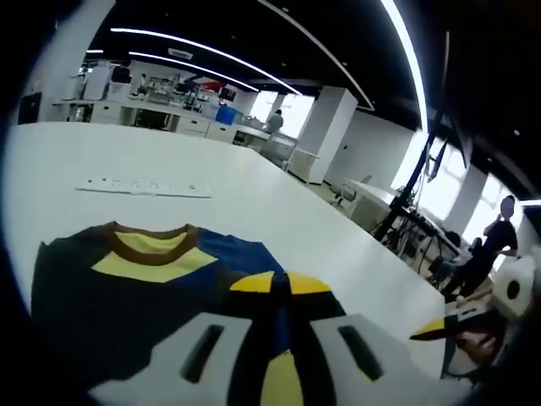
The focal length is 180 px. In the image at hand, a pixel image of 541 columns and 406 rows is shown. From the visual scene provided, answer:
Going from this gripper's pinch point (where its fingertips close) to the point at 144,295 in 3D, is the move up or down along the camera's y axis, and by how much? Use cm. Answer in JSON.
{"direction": "down", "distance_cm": 4.0}

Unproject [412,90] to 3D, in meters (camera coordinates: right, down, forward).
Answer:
(2.521, -2.079, 2.149)

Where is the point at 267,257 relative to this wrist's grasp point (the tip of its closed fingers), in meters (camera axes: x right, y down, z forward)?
(-0.014, 0.032, 0.128)

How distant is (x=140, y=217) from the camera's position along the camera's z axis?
20.6 centimetres

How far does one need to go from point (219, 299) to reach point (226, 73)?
693.2cm

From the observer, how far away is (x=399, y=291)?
0.287m

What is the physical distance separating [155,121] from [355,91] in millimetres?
4382

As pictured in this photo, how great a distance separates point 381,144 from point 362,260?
4695 mm

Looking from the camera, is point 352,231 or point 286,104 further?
point 286,104

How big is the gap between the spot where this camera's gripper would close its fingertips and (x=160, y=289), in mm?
121

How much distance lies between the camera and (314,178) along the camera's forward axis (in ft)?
14.282

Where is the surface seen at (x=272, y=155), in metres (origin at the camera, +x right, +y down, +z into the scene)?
(-0.092, -0.678, 2.608)

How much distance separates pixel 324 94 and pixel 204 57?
13.343 feet

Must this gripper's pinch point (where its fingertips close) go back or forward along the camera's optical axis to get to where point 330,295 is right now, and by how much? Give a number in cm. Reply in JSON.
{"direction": "back", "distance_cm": 4.2}

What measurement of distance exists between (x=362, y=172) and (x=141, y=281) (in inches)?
192.23

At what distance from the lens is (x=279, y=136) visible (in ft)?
8.700

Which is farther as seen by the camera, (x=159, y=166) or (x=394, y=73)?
(x=394, y=73)

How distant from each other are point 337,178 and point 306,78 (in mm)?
2984

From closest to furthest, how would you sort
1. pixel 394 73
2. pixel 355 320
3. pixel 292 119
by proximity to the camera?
pixel 355 320
pixel 394 73
pixel 292 119

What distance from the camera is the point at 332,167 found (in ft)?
16.096

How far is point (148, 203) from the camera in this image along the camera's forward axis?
0.790 feet

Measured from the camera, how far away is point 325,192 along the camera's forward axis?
13.524 ft

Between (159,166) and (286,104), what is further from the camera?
(286,104)

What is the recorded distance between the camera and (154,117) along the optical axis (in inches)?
85.69

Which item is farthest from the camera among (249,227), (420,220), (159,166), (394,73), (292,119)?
(292,119)

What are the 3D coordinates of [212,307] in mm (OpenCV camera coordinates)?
(-65, 105, 145)

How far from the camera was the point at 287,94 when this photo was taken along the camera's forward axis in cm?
540.1
